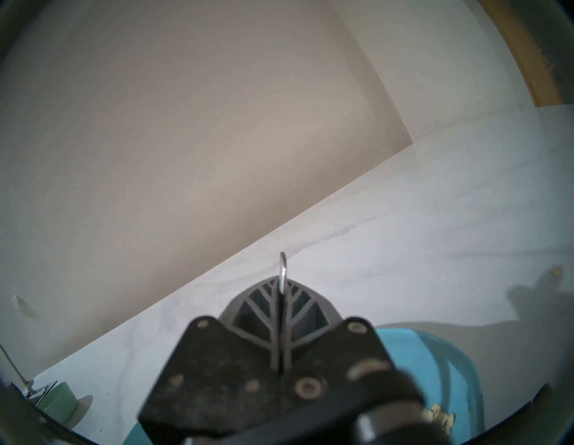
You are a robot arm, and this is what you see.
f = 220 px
Of the point at 373,27 and the point at 443,74, the one farther from the camera is the point at 373,27.
Of the point at 356,184 and the point at 277,225, the one farther from the camera is the point at 277,225.
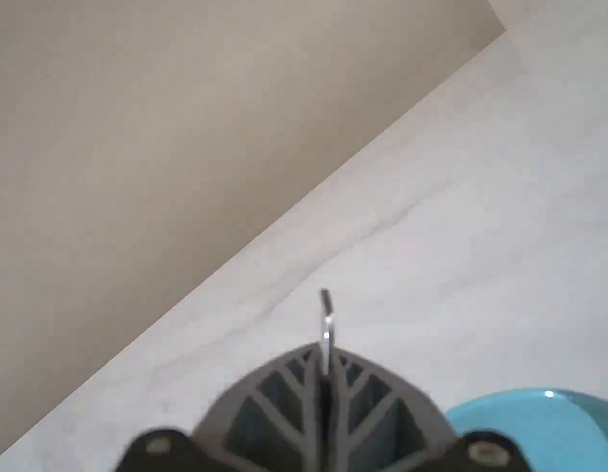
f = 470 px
Of the point at 303,385 and the point at 341,77, the one farther from the camera is the point at 341,77.
Of the point at 74,248 and the point at 433,361, the one farther from the camera is the point at 74,248.
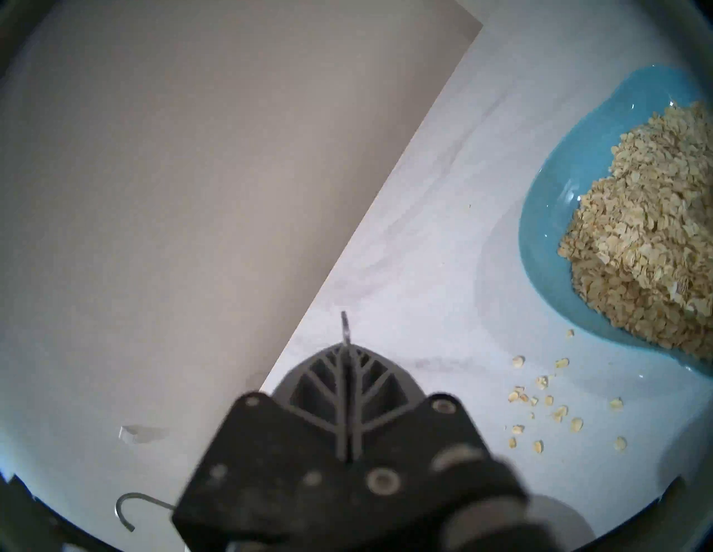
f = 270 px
Of the point at 518,82 and the point at 373,432, the one farther from the camera is the point at 518,82.
Of the point at 503,38 and the point at 266,328, the one farther from the camera is the point at 266,328.
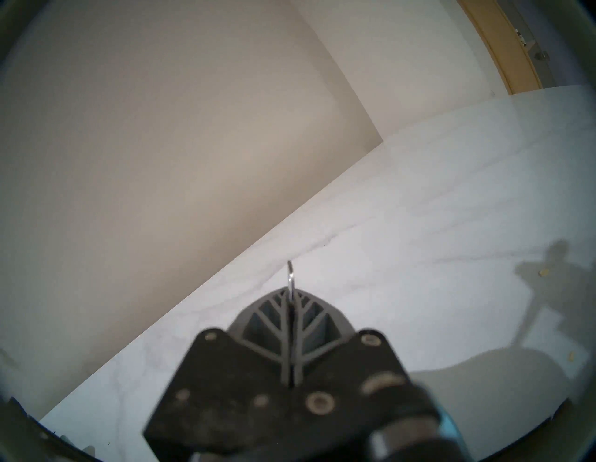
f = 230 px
Of the point at 336,281 and the point at 255,65, the one farther from the camera is the point at 255,65.
Of the point at 249,81 and the point at 387,394, the one farther from the camera is the point at 249,81.
